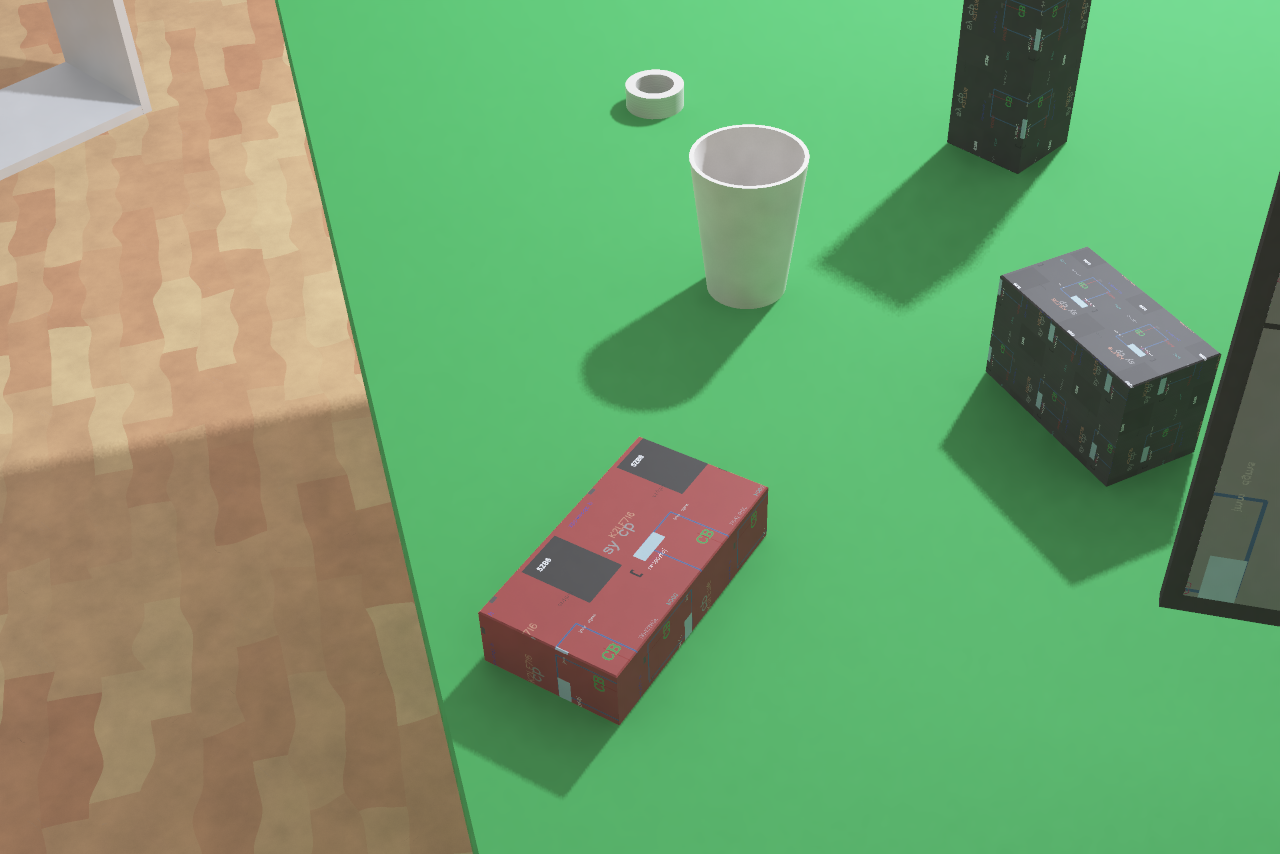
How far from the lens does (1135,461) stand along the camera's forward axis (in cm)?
94.3

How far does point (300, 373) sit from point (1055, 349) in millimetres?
1319

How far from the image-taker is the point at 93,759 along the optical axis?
160.5cm

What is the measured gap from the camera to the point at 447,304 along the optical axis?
1.102m

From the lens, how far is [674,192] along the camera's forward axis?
3.942 feet

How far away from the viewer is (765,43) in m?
1.376

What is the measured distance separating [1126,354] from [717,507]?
10.17 inches

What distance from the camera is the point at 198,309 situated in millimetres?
2178

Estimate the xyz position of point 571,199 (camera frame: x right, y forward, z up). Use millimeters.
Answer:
(-52, 1198, 174)

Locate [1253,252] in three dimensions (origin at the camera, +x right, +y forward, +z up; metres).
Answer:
(0.440, 1.122, 0.125)

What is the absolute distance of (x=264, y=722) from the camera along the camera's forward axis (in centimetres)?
163.5

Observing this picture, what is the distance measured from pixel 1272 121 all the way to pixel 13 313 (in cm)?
166.6

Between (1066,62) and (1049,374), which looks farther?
(1066,62)

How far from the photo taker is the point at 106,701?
1661 mm

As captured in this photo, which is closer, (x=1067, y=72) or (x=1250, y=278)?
(x=1250, y=278)

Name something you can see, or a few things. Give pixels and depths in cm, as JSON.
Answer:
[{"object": "box", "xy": [1100, 364], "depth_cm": 91.2}, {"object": "cup", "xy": [748, 215], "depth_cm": 102.6}]

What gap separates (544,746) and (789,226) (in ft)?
1.346

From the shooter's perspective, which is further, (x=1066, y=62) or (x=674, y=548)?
(x=1066, y=62)
